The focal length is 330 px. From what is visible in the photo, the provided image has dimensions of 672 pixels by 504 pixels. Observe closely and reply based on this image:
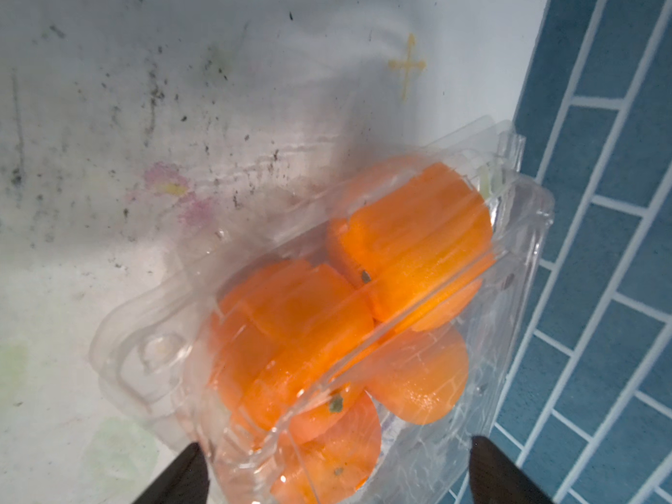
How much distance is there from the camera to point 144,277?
12.9 cm

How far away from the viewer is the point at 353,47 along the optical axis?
14.7cm

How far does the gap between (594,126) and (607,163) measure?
30mm

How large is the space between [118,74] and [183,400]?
0.130m

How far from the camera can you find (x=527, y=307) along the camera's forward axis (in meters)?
0.335

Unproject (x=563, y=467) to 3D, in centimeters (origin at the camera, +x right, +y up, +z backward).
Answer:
(23.0, -20.4, -32.9)

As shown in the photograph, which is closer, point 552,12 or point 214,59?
point 214,59

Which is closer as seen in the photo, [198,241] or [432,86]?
[198,241]

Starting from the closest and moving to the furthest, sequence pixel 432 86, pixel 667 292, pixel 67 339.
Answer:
pixel 67 339, pixel 432 86, pixel 667 292

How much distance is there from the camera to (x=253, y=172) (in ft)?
0.460

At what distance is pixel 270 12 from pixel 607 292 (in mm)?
318

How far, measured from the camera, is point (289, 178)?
5.99 inches

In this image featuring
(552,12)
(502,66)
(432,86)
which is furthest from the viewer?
(552,12)

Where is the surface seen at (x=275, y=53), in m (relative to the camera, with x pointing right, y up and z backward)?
(-0.023, 0.071, -0.128)

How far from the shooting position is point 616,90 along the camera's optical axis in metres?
0.257

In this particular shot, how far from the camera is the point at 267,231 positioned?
0.155 meters

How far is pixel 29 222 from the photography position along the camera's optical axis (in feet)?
0.334

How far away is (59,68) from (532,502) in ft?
0.517

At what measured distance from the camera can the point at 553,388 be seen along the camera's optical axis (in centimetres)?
32.6

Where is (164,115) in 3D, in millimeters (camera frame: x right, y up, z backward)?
(-59, 44, -113)

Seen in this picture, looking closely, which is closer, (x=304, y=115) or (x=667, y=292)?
(x=304, y=115)

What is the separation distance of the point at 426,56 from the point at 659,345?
274 millimetres

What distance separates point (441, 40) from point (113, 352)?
0.690ft
